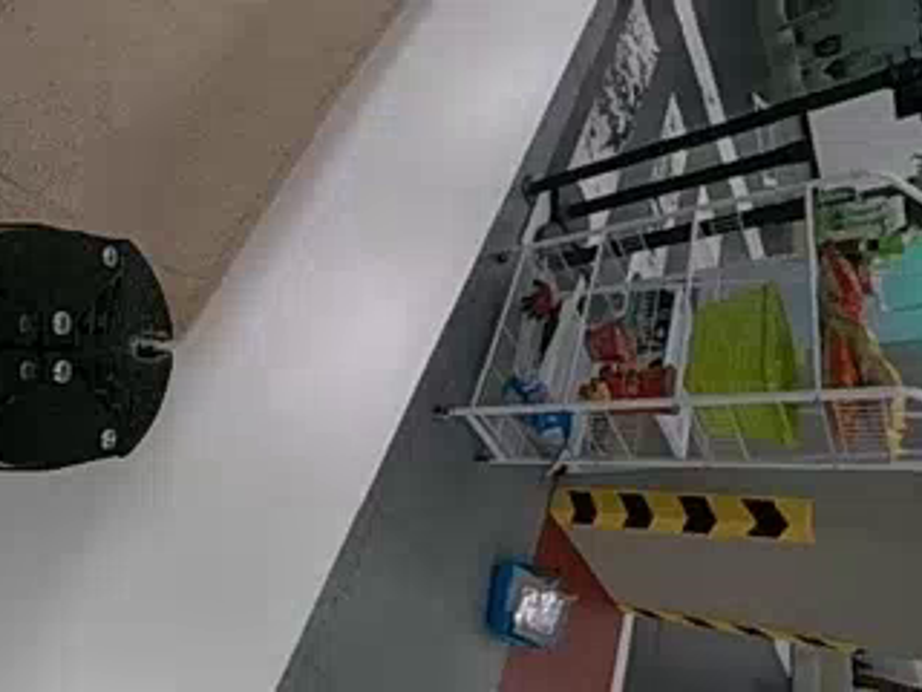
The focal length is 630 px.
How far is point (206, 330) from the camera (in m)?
0.330
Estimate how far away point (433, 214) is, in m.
0.502
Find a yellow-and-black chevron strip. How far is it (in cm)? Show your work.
Pixel: (730, 517)
Edges: (551, 507), (810, 522)
Span in pixels = sqrt((810 - 551)**2 + (522 - 507)**2) = 259 px
Actual span ~ 80.3 cm
Distance = focal length * actual span / span in pixels = 630 * 80.3 / 259 = 195.3 cm
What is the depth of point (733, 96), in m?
6.330
